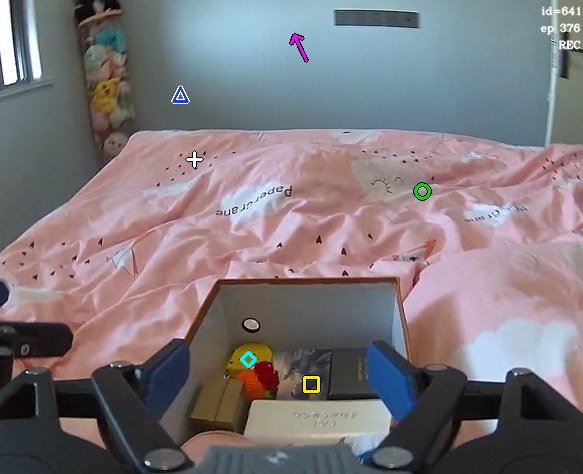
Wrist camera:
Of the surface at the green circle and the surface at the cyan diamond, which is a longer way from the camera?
the surface at the green circle
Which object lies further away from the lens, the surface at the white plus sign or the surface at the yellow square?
the surface at the white plus sign
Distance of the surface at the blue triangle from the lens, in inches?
80.9 inches
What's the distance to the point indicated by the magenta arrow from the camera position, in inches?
72.9 inches
